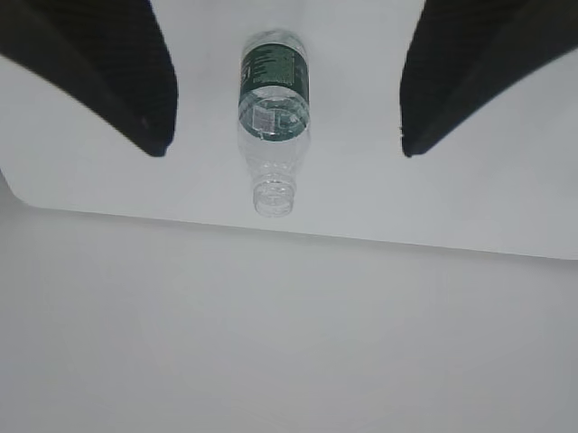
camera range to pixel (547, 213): 24 inches
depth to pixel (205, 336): 23 inches
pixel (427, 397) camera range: 23 inches
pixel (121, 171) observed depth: 21 inches
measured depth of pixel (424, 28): 4 inches
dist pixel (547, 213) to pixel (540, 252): 4 inches
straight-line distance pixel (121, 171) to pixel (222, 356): 10 inches
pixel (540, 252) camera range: 27 inches
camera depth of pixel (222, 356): 22 inches
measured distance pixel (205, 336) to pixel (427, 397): 12 inches
